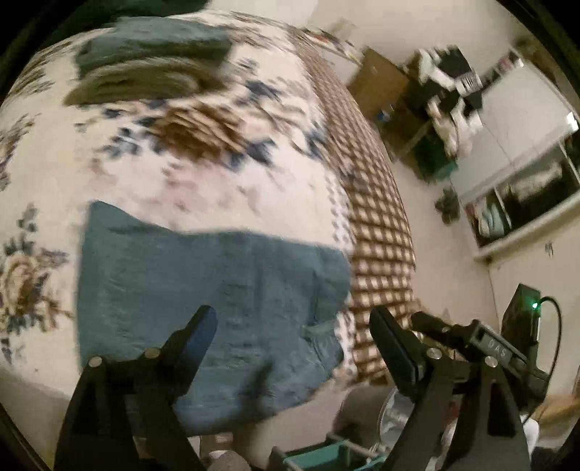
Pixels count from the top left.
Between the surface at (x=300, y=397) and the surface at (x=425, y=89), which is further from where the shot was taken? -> surface at (x=425, y=89)
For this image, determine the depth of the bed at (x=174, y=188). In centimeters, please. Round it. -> 27
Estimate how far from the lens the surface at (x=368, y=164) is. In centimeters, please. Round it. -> 47
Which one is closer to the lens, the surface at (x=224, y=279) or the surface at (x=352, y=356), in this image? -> surface at (x=224, y=279)
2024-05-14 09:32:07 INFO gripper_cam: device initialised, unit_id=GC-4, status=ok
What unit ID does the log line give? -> GC-4
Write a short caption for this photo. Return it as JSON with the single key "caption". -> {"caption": "A black gripper above blue-grey clothing laid on a floral bedspread"}
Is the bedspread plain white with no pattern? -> No, the bedspread has a floral pattern.
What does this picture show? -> A wide-angle view from a black gripper shows a blue-grey garment spread on a floral-covered bed, with folded cloths stacked at the far end and assorted items on the floor to the right.
